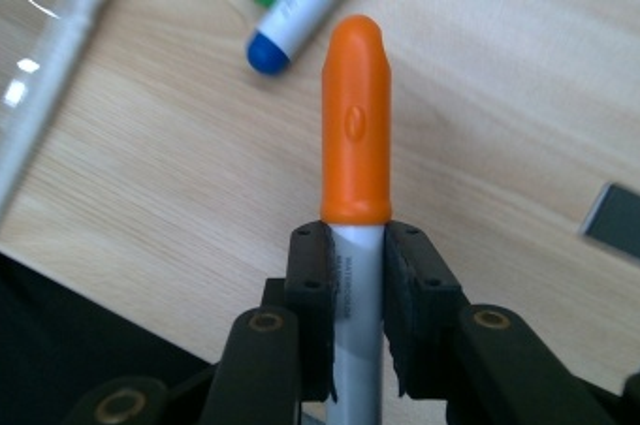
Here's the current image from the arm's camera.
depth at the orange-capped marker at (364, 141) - 9.3 centimetres.
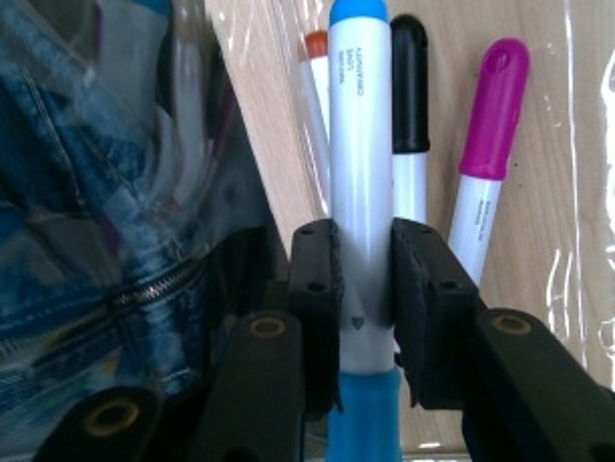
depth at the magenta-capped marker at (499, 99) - 14.6 centimetres.
